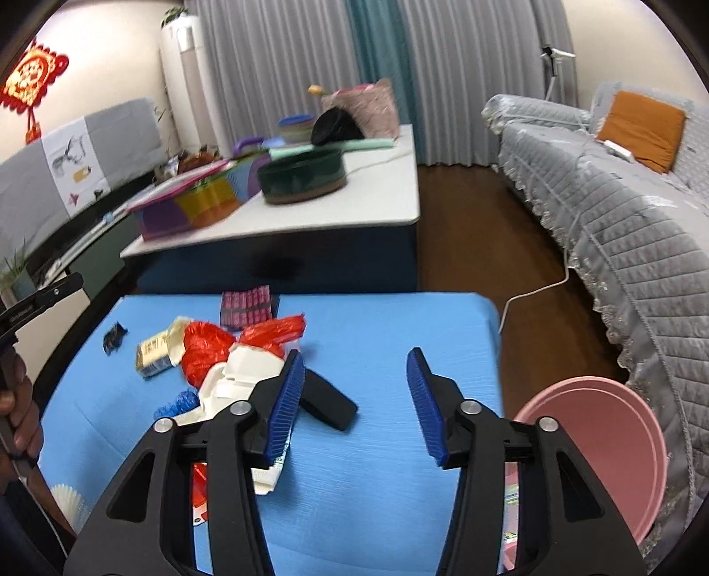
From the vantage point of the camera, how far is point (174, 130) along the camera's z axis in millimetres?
1470

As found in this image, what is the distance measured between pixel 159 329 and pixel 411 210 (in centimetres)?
42.2

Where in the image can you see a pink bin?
(621, 443)

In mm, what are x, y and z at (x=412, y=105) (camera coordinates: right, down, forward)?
(423, -1341, 1609)

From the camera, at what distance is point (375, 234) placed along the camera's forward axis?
0.978 ft

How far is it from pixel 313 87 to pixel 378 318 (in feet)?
2.54

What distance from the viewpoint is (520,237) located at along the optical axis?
3.175ft

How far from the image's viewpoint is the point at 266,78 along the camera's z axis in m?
1.59

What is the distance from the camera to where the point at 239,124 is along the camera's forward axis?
1857 mm

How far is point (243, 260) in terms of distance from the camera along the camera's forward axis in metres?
0.36

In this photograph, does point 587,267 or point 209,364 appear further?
point 587,267

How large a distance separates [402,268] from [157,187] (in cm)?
53.5

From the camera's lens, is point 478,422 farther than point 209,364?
No

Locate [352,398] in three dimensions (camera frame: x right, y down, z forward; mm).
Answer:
(-1, 99, 237)

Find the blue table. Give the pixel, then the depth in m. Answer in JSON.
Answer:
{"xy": [377, 488], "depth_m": 0.169}

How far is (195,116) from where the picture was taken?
4.632 feet

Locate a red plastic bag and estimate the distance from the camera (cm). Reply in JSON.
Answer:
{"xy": [206, 350], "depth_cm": 23.0}

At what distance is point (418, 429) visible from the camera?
203mm

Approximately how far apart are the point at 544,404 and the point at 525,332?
0.46 meters
